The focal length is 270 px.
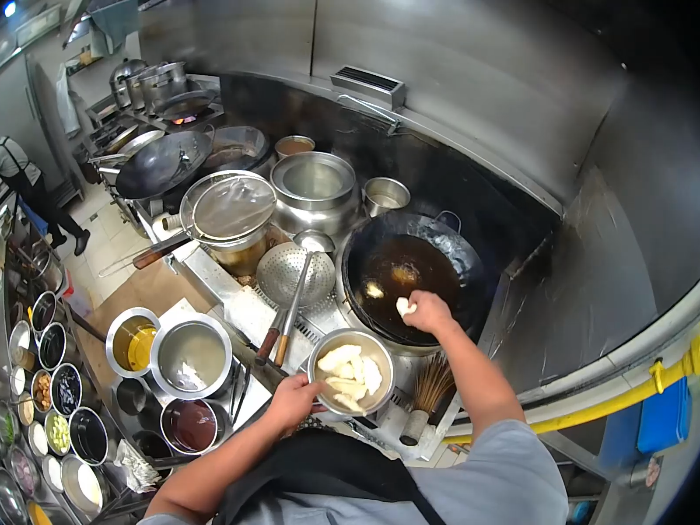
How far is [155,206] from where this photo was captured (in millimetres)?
786

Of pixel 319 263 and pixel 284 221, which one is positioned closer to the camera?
pixel 319 263

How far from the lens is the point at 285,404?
0.357 m

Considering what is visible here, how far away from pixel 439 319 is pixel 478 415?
22.8 centimetres

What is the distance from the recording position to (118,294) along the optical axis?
1325mm

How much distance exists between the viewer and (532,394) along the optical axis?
16.33 inches

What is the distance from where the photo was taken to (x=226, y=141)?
3.857 ft

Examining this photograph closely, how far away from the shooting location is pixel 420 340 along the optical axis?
0.693m

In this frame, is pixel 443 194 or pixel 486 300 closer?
pixel 486 300

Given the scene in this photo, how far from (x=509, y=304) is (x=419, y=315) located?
483 millimetres

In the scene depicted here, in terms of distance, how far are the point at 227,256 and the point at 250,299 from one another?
0.150 metres

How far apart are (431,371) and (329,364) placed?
13.99 inches

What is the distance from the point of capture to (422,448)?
1.828 feet

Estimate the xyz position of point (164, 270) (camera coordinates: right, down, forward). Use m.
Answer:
(-1.157, 0.042, 1.394)

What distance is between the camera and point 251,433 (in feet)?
1.014

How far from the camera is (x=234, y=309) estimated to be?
69.4 centimetres

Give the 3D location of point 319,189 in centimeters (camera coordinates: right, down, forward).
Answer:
(-12.0, -29.4, 104.7)

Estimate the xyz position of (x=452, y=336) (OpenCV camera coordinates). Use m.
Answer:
(0.198, 0.139, 0.476)

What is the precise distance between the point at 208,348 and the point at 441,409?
0.807m

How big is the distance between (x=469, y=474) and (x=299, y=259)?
0.747m

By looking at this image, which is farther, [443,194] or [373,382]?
[443,194]
